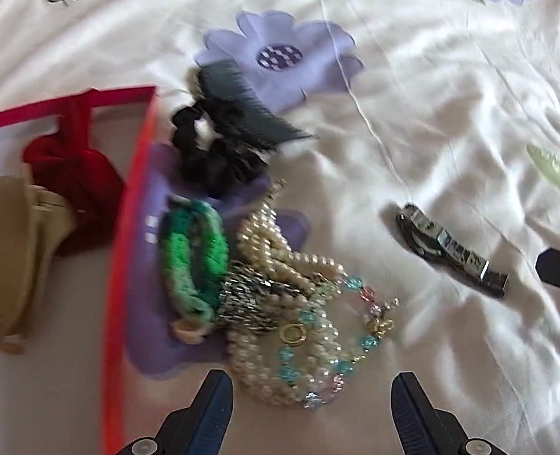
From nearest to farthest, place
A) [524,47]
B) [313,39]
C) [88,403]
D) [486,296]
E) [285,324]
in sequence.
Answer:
[88,403] < [285,324] < [486,296] < [313,39] < [524,47]

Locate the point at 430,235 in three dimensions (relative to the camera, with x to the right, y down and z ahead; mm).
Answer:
(95, 3, 214)

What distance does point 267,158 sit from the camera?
10.19 inches

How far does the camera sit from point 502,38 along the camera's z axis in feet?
1.495

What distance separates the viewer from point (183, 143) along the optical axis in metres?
0.237

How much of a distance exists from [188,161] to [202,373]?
13.0 centimetres

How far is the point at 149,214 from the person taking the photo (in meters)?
0.200

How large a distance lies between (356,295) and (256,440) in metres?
0.092

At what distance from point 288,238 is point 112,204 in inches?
4.01

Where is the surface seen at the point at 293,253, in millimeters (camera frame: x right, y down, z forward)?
(7, 15, 199)

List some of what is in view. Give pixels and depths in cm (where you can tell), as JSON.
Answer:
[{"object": "red bow", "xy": [77, 180], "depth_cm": 18.4}, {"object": "black scrunchie", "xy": [213, 156], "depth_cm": 22.2}, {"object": "black comb", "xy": [251, 104]}, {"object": "green bracelet", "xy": [193, 249]}, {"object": "red-rimmed tray", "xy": [118, 278], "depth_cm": 14.8}, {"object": "metal watch", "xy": [451, 249], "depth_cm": 21.2}]

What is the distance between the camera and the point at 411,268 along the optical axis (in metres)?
0.201

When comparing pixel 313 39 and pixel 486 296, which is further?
pixel 313 39

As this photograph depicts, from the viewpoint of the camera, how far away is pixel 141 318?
161 mm

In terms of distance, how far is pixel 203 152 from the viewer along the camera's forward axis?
22.8 centimetres

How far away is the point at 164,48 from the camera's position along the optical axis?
0.306 m

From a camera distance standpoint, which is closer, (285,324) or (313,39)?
(285,324)

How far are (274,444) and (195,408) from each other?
0.065 meters
